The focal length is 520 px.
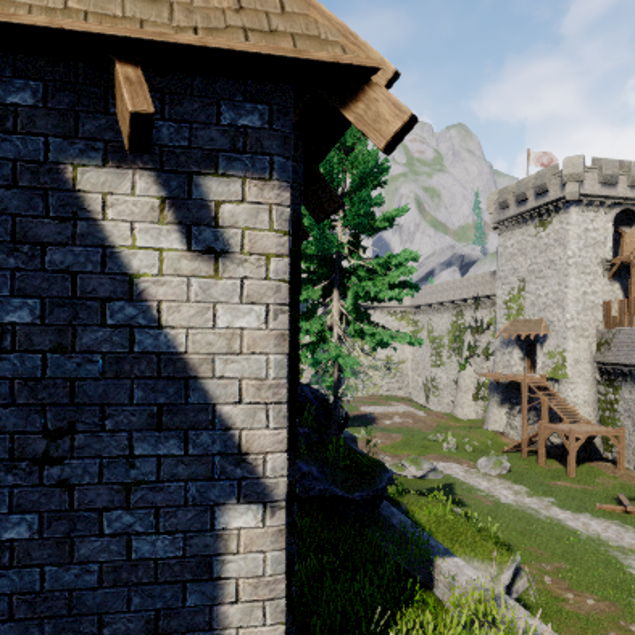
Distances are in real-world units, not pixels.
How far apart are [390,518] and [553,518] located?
66.0ft

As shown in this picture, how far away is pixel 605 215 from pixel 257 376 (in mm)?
46309

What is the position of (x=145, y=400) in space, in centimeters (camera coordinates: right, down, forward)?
(-125, 61, 361)

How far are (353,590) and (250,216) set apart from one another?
7.00 metres

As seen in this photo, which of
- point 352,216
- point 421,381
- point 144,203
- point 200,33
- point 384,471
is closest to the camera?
point 200,33

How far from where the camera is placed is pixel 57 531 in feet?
11.2

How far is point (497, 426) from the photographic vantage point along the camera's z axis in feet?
162

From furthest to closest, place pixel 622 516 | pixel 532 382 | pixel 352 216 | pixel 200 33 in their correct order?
pixel 532 382 > pixel 622 516 > pixel 352 216 > pixel 200 33

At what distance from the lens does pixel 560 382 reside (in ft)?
140

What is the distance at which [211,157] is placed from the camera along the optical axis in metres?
3.82

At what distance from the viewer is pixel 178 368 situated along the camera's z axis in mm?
3678

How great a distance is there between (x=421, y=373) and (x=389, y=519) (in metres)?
61.6

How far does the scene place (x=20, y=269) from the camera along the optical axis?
11.3 feet

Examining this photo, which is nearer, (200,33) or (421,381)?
(200,33)

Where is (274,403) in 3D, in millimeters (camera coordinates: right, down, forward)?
(-336, 662, 3860)

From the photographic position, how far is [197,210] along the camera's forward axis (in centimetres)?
377

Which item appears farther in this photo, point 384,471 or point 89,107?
point 384,471

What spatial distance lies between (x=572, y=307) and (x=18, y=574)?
44612mm

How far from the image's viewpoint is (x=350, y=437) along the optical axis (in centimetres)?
1574

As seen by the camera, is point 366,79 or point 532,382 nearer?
point 366,79

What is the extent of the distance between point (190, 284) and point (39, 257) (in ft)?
3.44

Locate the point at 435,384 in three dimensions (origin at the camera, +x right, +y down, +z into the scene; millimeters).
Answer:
(15171, 8942, 68293)

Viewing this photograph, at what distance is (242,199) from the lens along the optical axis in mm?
3862
